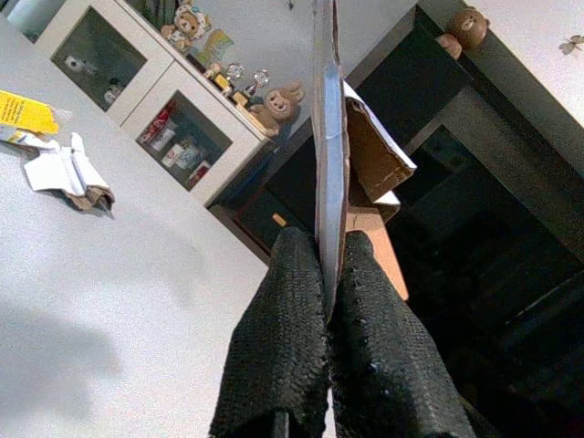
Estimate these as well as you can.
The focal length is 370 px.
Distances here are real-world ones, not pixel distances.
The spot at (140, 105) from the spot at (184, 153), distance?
18.6 cm
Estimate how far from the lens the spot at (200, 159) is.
117.0 cm
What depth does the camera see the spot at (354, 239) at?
8.5 cm
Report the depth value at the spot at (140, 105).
108.4 cm
